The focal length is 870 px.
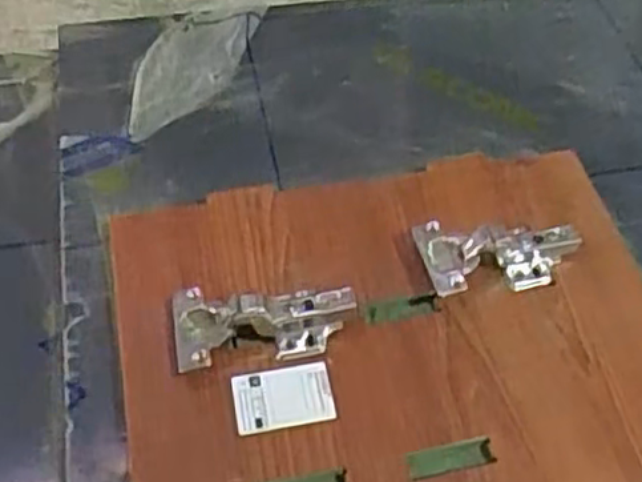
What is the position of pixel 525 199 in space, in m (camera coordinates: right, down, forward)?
(0.148, -0.030, 0.618)

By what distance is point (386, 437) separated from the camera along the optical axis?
523 millimetres

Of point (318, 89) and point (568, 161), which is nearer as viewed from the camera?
point (568, 161)

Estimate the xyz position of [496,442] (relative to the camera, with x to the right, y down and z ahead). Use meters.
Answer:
(0.106, 0.122, 0.522)

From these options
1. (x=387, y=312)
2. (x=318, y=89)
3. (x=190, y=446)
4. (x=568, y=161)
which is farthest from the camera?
(x=318, y=89)

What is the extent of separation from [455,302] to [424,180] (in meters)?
0.100

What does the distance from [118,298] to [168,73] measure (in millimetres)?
226

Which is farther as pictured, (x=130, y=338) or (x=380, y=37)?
(x=380, y=37)

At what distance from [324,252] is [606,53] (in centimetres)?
33.2

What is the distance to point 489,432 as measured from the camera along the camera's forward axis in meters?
0.526

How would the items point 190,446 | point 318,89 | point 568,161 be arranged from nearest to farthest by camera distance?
1. point 190,446
2. point 568,161
3. point 318,89

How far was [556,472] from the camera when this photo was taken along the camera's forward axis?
0.513 meters

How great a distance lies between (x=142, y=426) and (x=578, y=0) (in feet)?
1.774

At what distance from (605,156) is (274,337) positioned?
315mm

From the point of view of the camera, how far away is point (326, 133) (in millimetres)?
700

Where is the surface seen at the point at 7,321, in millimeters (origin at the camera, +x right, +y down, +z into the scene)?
(-219, 56, 622)

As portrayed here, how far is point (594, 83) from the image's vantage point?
2.387 feet

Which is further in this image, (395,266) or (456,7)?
(456,7)

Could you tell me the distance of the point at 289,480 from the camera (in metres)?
0.511

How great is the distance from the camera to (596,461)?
519 millimetres

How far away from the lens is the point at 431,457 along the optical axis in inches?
20.29

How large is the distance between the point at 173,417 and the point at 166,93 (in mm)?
296

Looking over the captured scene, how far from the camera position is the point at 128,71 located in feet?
2.394
